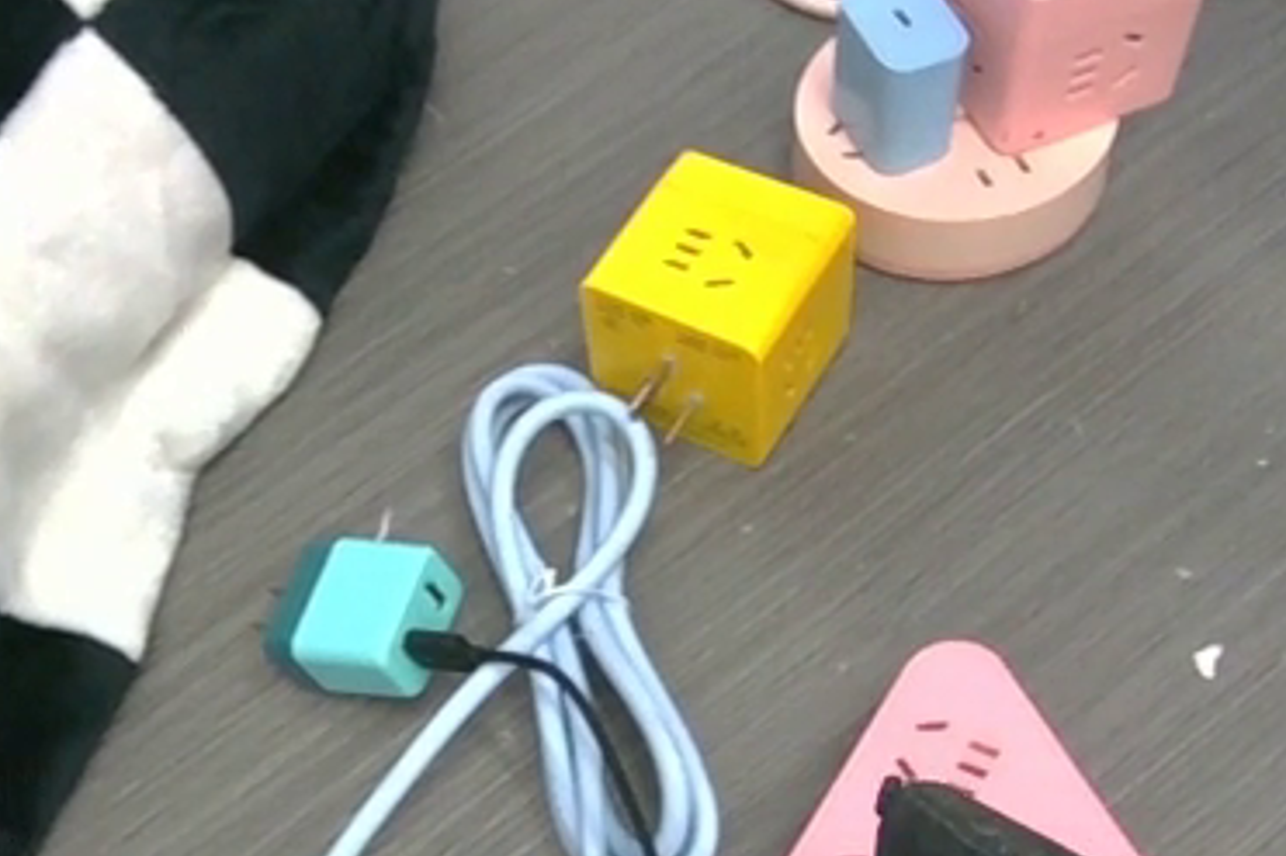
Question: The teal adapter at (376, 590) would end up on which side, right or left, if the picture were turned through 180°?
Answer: Right.

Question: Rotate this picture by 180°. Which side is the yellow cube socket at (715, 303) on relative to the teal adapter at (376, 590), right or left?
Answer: Left.

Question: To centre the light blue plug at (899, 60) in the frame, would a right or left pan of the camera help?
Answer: Right.

